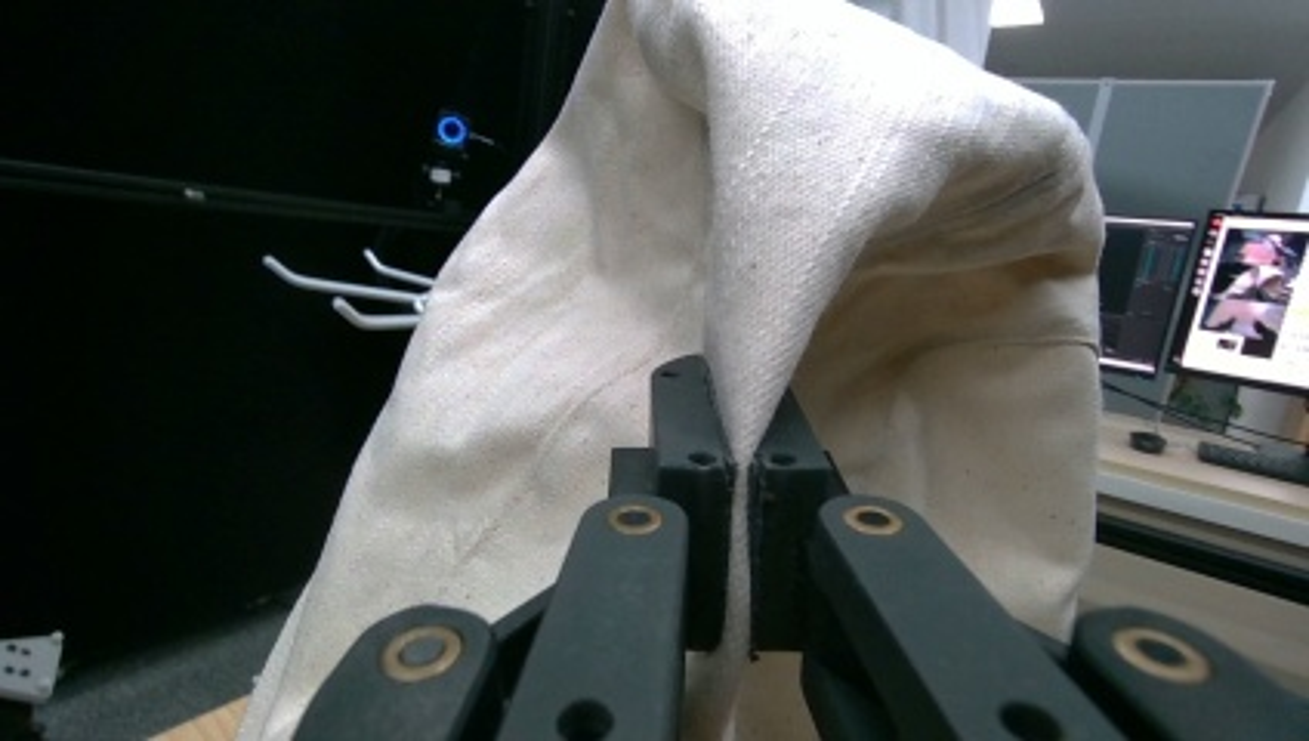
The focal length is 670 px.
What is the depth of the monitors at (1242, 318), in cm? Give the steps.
True size ≈ 33.0 cm
Edges: (1240, 382), (1246, 215)
Apparent size = sqrt((1246 - 1240)^2 + (382 - 215)^2) = 167 px
Depth = focal length * true size / apparent size = 670 * 33.0 / 167 = 132.4 cm
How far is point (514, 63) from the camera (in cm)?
154.5
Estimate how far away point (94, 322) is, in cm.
110.2
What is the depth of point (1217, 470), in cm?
122.5
